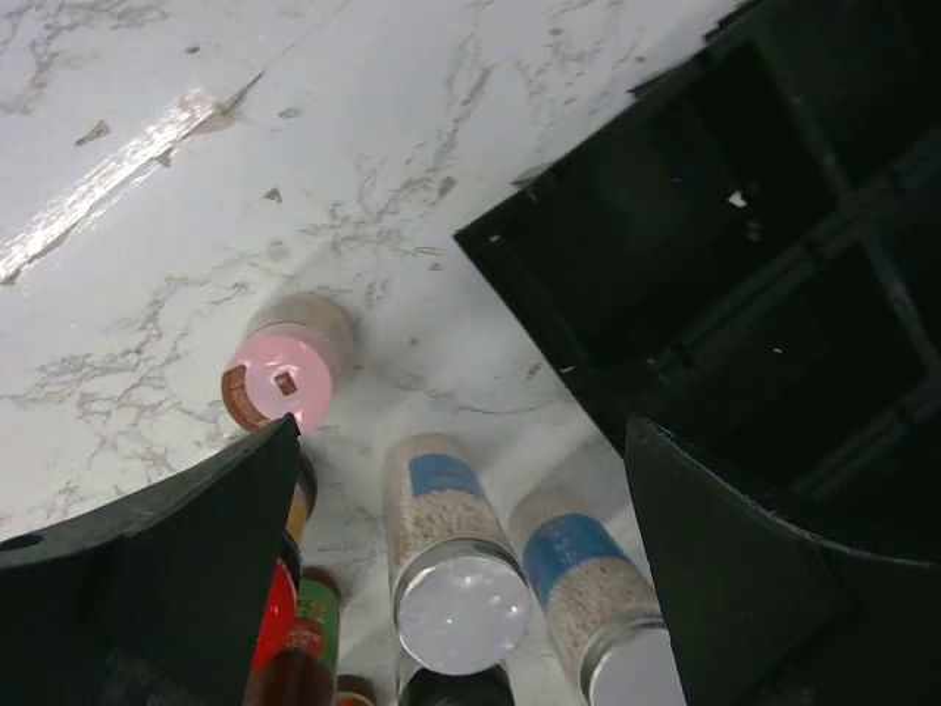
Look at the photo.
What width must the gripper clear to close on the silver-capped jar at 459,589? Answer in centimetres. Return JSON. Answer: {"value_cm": 5.2}
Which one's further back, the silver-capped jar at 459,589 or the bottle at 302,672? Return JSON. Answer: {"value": "bottle"}
